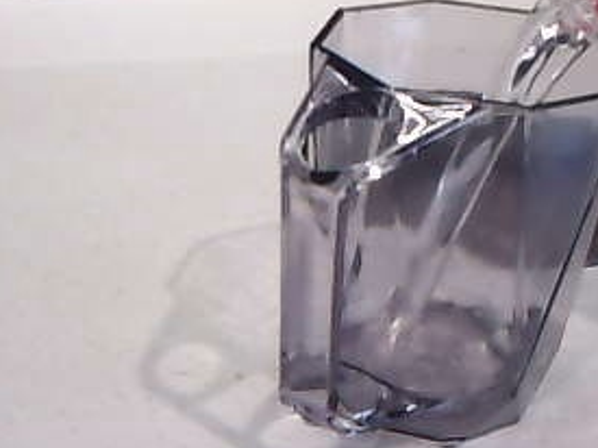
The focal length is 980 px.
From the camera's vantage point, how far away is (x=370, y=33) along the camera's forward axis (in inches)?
10.36

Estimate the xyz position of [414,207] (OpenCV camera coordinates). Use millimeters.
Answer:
(26, -4, 220)

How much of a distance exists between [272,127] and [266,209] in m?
0.080

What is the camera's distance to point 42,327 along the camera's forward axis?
0.307 metres

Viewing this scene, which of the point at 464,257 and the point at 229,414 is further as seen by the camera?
the point at 229,414

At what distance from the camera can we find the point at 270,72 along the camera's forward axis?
519 millimetres

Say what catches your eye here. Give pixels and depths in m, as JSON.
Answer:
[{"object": "mug", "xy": [455, 231], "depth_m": 0.228}, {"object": "stream", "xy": [518, 68], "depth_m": 0.270}]

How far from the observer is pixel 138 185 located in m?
0.396

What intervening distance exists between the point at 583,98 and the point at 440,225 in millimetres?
42

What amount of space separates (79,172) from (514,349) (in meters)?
0.212

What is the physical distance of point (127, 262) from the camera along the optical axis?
0.344 m

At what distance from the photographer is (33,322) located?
0.309 metres

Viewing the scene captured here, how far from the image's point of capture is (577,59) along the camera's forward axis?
0.259 meters

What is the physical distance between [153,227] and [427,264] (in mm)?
160

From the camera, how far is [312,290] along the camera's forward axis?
22.2 centimetres

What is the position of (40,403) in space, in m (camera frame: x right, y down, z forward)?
(-0.072, 0.050, 0.277)

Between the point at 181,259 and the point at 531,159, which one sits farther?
the point at 181,259
